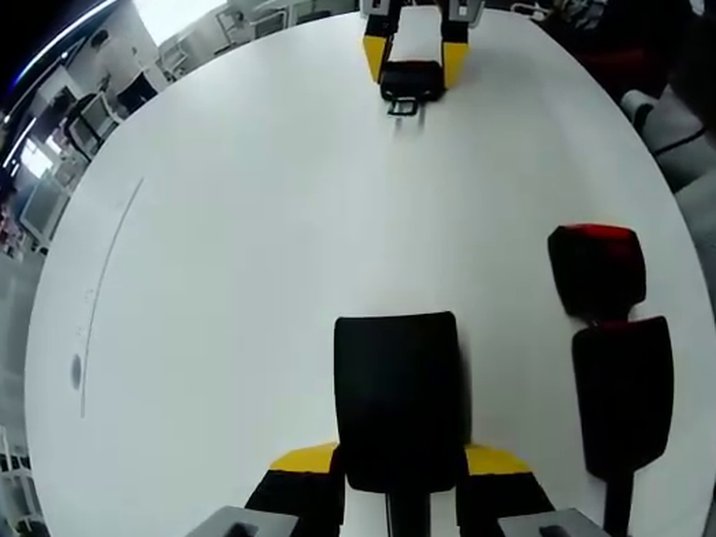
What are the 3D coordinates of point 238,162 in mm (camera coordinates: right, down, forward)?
(-106, -95, 228)

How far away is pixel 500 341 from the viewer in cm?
12.3

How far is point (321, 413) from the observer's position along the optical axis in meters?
0.129

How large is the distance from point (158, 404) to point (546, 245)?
273 millimetres

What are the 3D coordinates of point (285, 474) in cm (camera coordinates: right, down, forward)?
(-2.6, 6.3, 7.3)

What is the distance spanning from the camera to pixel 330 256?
0.164 meters

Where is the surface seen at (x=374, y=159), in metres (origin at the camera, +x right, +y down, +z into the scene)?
(0.009, -0.075, 0.189)

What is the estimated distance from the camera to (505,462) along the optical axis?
67 millimetres

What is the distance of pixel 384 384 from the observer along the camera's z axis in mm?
97

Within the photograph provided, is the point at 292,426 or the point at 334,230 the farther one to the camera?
the point at 334,230

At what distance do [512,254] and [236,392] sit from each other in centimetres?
17.2

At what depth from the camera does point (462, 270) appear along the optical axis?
0.467 feet

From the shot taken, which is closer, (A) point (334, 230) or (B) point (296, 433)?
(B) point (296, 433)

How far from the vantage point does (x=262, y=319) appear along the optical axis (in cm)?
15.8

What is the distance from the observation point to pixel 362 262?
15.7 centimetres

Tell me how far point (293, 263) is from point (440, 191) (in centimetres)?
9.7

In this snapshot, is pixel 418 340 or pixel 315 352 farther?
pixel 315 352

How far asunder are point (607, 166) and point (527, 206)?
0.095 m

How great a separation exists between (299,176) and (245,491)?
205 mm

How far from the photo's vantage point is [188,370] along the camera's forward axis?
0.517ft

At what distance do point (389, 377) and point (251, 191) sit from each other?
6.82 inches
